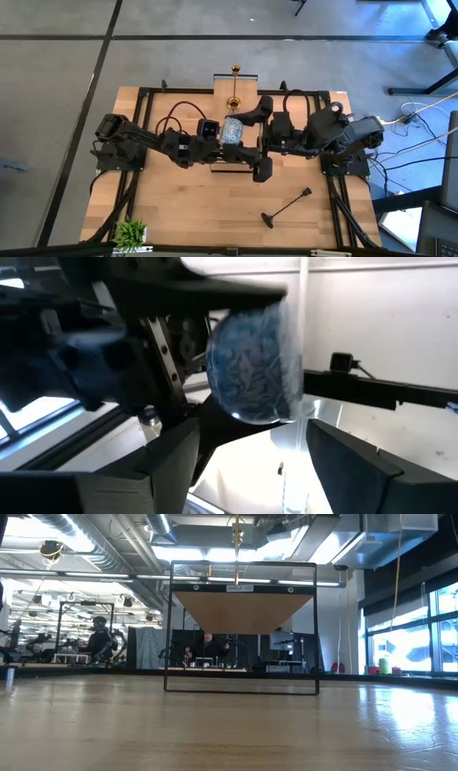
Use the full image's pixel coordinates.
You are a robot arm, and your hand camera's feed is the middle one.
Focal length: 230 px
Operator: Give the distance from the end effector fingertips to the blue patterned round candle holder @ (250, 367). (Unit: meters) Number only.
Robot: 0.029
